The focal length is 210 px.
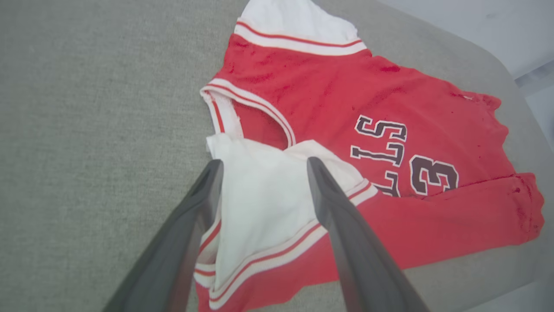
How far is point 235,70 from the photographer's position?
202 millimetres

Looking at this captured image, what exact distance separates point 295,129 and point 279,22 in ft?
0.408

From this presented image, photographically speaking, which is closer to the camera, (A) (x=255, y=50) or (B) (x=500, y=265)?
(A) (x=255, y=50)

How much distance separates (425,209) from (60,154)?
322mm

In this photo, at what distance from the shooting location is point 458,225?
0.232 metres

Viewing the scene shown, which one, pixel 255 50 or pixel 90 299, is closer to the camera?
pixel 90 299

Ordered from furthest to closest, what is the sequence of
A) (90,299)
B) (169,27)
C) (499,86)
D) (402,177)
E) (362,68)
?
(499,86) → (362,68) → (402,177) → (169,27) → (90,299)

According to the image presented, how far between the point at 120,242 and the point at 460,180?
0.364 m

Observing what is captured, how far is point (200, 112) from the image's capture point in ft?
0.603

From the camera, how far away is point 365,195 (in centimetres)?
19.2

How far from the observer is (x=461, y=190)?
0.251m

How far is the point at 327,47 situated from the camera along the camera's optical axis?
0.813ft

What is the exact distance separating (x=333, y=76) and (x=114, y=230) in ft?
0.802

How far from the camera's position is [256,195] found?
0.487ft

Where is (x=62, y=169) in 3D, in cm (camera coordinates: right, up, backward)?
(-14.8, -1.5, -14.0)

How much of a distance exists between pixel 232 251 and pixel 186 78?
0.494 feet

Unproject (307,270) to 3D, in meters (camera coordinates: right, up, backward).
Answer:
(0.026, -0.099, -0.170)

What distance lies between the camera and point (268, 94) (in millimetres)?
203

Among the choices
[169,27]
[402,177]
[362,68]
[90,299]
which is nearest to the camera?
[90,299]

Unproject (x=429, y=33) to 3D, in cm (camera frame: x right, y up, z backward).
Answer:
(29.5, 22.0, -39.5)

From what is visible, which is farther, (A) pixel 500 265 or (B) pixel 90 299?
(A) pixel 500 265

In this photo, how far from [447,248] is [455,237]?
18mm

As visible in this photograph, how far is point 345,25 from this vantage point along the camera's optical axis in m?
0.275
